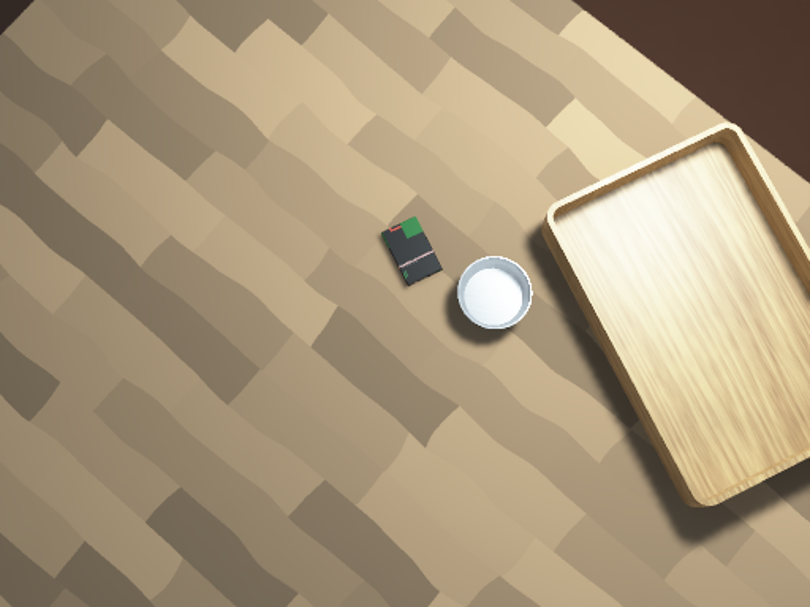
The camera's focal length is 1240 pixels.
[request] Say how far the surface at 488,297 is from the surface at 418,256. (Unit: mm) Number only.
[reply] 75
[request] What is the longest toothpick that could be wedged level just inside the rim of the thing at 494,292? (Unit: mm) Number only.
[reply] 65
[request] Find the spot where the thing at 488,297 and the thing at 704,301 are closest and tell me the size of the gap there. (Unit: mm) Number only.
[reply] 35
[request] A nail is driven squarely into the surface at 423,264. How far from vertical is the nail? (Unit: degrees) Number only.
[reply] 1
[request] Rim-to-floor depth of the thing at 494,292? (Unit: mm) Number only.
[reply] 19
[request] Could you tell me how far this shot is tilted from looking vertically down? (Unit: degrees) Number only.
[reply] 11
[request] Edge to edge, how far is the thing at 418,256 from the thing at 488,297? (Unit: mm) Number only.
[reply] 23
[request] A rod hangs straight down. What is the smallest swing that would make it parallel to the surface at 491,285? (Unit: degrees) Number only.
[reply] 90
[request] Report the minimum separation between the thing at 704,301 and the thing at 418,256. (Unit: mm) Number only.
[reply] 100
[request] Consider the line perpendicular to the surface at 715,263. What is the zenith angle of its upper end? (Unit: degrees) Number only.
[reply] 0
